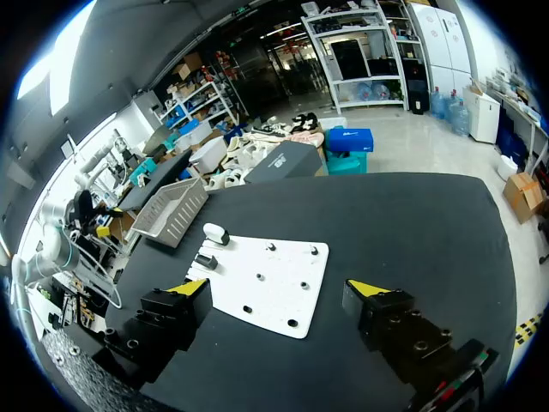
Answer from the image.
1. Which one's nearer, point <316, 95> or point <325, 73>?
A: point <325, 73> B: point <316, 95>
A
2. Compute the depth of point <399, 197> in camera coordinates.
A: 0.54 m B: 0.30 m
B
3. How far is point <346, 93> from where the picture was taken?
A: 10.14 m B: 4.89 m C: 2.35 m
C
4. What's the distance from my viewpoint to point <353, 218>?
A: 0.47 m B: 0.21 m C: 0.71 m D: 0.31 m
D
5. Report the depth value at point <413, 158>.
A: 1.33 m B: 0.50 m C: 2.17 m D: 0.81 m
A
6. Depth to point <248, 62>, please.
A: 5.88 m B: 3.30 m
B
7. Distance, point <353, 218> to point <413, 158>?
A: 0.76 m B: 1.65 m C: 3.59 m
B
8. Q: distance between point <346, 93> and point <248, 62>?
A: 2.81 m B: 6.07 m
A
